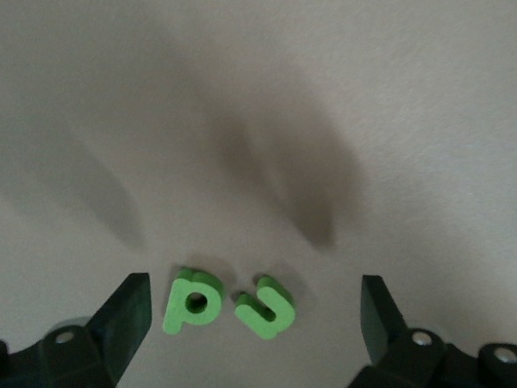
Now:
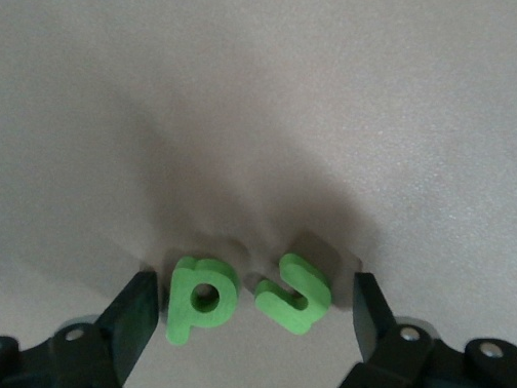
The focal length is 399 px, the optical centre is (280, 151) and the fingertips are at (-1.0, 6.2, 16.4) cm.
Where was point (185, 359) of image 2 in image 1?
[175, 344]
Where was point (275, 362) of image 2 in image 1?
[245, 356]
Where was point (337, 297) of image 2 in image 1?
[301, 313]
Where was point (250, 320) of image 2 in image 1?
[230, 324]
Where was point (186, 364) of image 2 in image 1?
[176, 348]
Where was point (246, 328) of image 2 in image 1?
[226, 329]
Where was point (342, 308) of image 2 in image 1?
[303, 322]
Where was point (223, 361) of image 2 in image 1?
[204, 350]
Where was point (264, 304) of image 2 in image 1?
[241, 313]
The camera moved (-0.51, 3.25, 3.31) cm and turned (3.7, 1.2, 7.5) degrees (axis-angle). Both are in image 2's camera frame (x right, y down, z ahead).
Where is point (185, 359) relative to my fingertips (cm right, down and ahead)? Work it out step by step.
Match in image 1: (175, 344)
Lens distortion: small
With the camera's turn undone = (175, 344) rotated by (-3.7, -1.2, -7.5) degrees = (191, 391)
Shift in y = 391 - 359 = 32 px
Pixels from centre = 391 - 151 = 240 px
Depth = (focal length * move down - pixels from centre * move ahead) / shift = (399 * 3.25 - 240 * 3.31) / 32 = (1296.75 - 794.4) / 32 = 502.35 / 32 = 15.7 cm
Right of the camera = (x - centre x) * depth / focal length = (185 - 280) * 15.7 / 399 = -3.7 cm
Down from the camera = (y - centre y) * depth / focal length = (359 - 151) * 15.7 / 399 = 8.2 cm
Offset = (right, down, depth) - fingertips = (-3.7, 8.2, 15.7) - (-1.0, 6.2, 16.4) = (-2.7, 2.0, -0.7) cm
Would the fingertips close on that exact spot? no
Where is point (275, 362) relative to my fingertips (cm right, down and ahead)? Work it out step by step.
Match in image 1: (245, 356)
Lens distortion: small
With the camera's turn undone = (245, 356) rotated by (-3.7, -1.2, -7.5) degrees = (265, 394)
Shift in y = 394 - 362 = 32 px
Pixels from centre = 394 - 151 = 243 px
Depth = (focal length * move down - pixels from centre * move ahead) / shift = (399 * 3.25 - 243 * 3.31) / 32 = (1296.75 - 804.33) / 32 = 492.42 / 32 = 15.4 cm
Right of the camera = (x - centre x) * depth / focal length = (275 - 280) * 15.4 / 399 = -0.2 cm
Down from the camera = (y - centre y) * depth / focal length = (362 - 151) * 15.4 / 399 = 8.1 cm
Offset = (right, down, depth) - fingertips = (-0.2, 8.1, 15.4) - (-1.0, 6.2, 16.4) = (0.8, 1.9, -1.0) cm
Would the fingertips close on that exact spot? no
